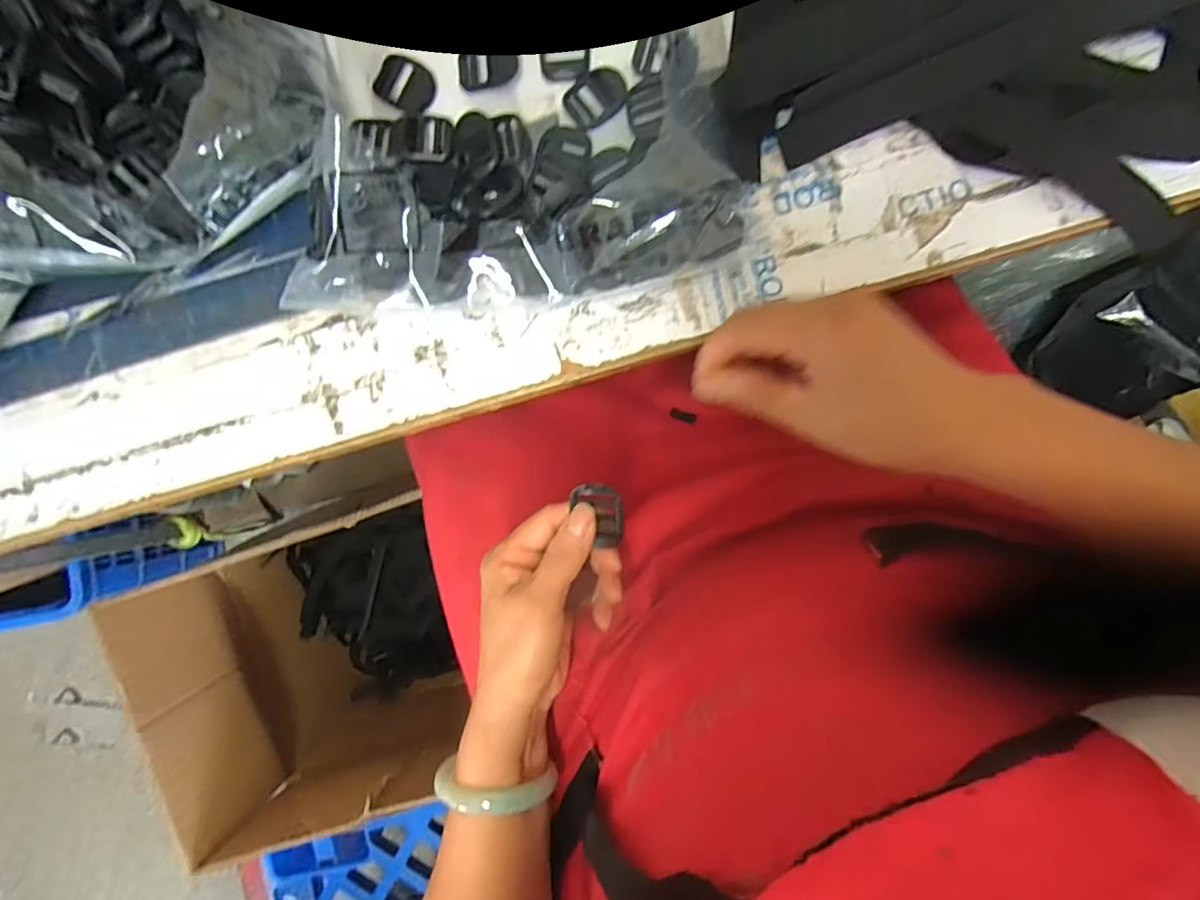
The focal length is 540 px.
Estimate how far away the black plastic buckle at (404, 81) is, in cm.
34.6
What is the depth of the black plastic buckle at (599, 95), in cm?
33.7
